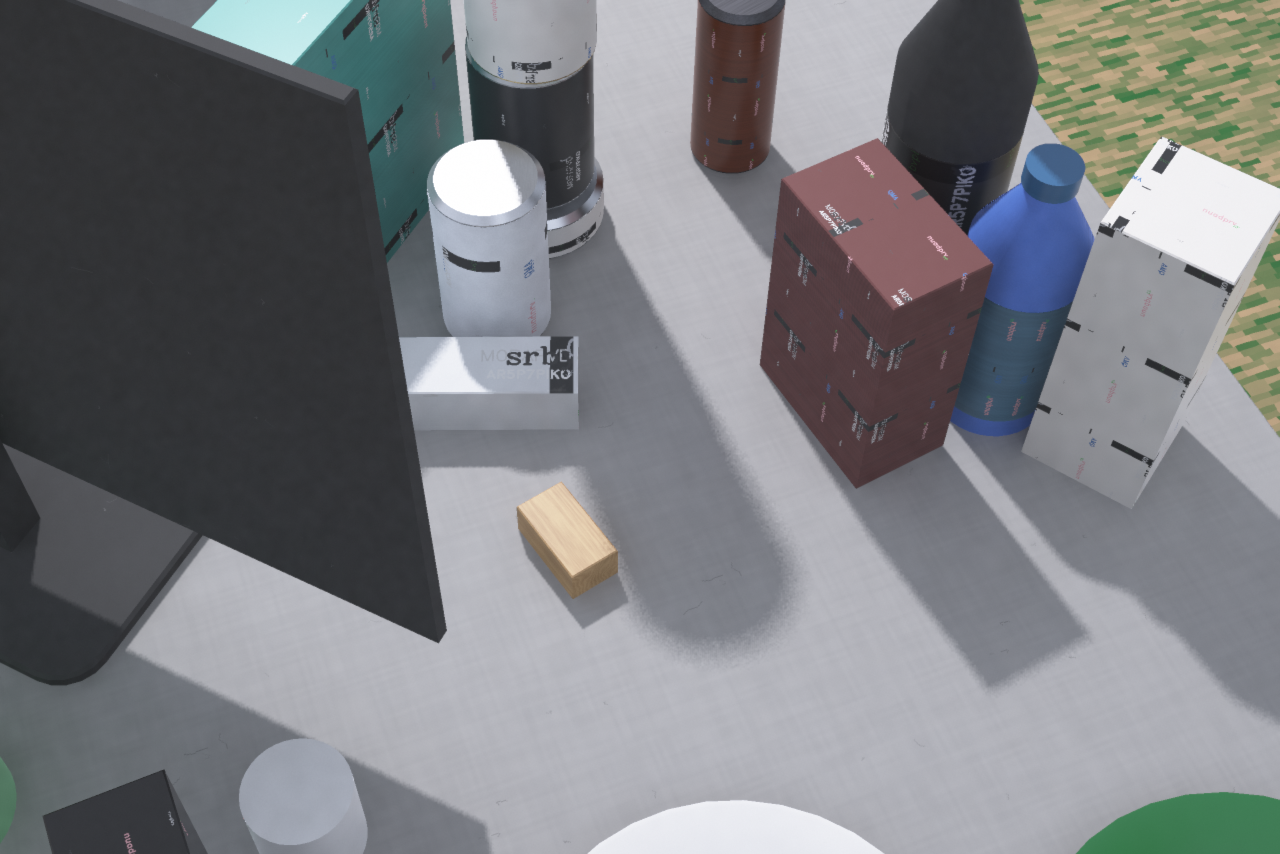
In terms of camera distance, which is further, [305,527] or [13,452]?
[13,452]

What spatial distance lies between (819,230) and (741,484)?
16.9 cm

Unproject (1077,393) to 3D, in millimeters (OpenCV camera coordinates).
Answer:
(239, -18, 925)

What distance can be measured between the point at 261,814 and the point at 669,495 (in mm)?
297

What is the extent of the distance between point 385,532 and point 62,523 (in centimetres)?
27.8

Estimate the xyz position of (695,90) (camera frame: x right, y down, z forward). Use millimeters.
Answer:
(35, -214, 1076)

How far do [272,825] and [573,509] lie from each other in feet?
0.791

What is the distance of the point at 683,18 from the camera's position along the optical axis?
120.3cm

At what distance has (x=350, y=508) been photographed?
75.3cm

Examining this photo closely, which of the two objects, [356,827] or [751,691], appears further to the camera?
[751,691]

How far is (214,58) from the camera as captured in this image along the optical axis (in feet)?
1.792

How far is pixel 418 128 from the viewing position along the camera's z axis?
1.034 meters

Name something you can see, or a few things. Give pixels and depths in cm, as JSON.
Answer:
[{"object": "cylinder", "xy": [302, 801], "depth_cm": 79.8}, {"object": "bottle", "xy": [1024, 291], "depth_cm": 89.0}]

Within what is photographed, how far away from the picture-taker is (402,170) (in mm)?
1035

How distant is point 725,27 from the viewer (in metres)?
1.012

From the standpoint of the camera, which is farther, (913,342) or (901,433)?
(901,433)

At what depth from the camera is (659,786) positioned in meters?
0.865

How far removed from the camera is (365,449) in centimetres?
70.4
